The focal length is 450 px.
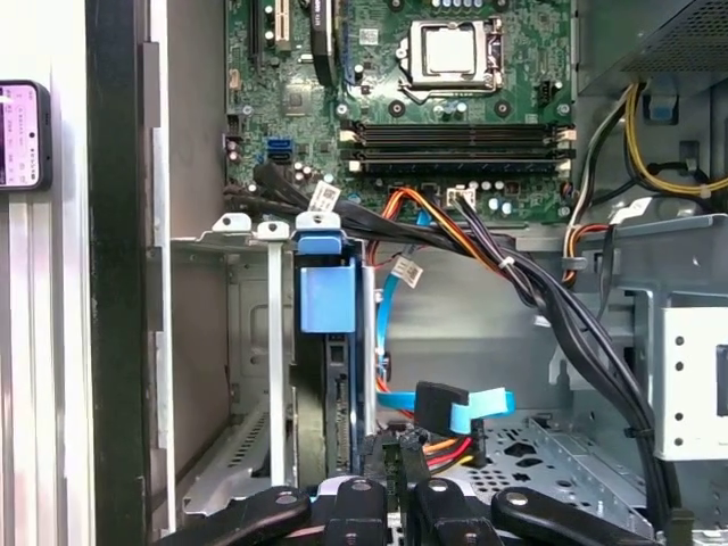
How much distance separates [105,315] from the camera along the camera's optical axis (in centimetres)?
16.2

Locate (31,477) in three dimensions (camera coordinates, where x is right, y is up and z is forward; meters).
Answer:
(-0.256, -0.153, 0.341)

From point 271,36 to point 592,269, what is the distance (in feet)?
0.870

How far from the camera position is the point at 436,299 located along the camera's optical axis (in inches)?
13.41

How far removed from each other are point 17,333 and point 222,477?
23.7 cm

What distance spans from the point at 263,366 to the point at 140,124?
0.693ft

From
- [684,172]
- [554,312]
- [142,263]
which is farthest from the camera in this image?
[684,172]

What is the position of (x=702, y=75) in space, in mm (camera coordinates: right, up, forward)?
(226, 135, 298)

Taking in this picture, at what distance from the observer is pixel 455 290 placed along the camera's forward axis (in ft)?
1.117

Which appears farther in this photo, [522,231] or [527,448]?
[522,231]

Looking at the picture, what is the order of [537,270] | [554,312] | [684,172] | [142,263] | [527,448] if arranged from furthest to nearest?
[684,172] → [527,448] → [537,270] → [554,312] → [142,263]

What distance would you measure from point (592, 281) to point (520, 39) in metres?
0.180

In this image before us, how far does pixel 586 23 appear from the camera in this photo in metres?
0.316

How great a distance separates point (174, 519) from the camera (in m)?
0.172

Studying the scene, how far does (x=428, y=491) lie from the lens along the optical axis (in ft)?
0.361

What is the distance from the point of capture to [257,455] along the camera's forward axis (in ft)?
0.786

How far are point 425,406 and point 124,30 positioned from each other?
0.603 feet

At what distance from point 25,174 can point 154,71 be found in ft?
0.750

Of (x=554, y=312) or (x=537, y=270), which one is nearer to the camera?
(x=554, y=312)

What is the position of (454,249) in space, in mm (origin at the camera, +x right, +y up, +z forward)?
(54, 17, 271)

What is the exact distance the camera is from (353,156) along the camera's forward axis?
0.305 m

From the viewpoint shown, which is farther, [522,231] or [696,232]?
[522,231]

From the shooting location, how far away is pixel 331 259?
0.184 meters
